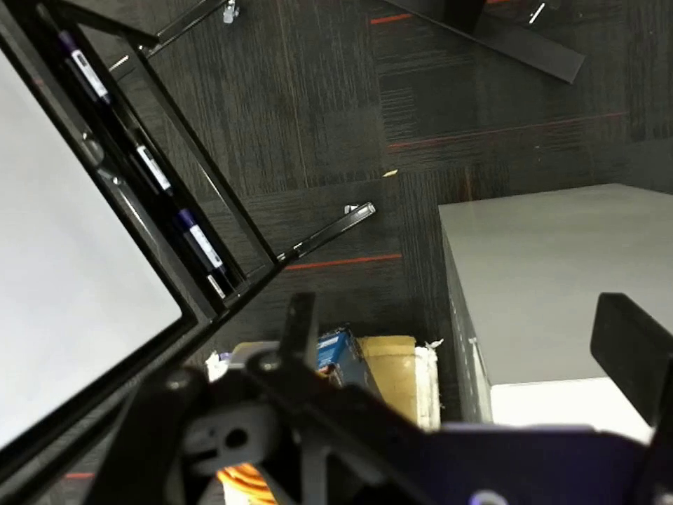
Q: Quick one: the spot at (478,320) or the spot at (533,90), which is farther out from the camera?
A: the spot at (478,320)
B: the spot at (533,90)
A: B
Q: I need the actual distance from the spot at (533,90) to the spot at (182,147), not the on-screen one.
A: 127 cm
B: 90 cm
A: B
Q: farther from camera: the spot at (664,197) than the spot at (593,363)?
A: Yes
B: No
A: A
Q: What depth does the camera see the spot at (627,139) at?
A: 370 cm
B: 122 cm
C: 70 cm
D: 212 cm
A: B
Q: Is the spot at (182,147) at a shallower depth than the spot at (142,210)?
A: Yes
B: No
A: B
